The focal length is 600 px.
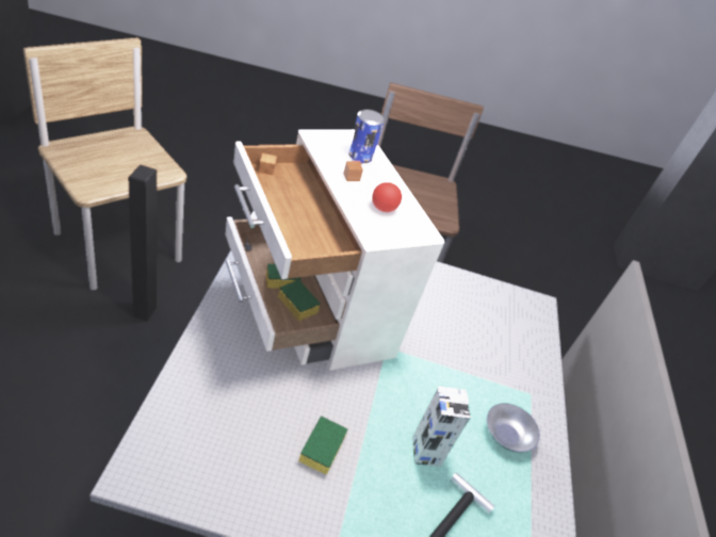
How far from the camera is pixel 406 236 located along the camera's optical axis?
4.471 ft

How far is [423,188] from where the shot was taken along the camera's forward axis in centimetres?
275.4

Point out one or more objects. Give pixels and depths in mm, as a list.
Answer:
- block [267, 164]: 1530 mm
- sponge [323, 444]: 1366 mm
- cube [353, 172]: 1451 mm
- bowl [513, 427]: 1562 mm

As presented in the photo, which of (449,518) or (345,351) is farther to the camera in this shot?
(345,351)

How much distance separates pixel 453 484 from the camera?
55.10 inches

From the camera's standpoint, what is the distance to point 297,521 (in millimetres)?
1265

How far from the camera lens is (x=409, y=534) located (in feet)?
4.256

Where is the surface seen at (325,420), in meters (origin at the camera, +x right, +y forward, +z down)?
(-0.076, 1.415, 0.356)

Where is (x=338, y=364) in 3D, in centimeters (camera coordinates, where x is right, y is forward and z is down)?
(-5.1, 156.7, 25.0)

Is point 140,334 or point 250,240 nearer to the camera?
point 250,240

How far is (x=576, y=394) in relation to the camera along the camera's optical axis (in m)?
1.970

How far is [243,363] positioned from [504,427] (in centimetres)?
69.0

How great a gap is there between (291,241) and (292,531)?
62.0 centimetres

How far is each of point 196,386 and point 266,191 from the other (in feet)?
1.653

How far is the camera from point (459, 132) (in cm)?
268.5

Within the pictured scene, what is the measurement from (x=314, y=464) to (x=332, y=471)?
0.167 feet

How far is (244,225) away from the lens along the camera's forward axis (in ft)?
5.599

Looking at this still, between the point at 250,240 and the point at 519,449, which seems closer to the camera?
the point at 519,449
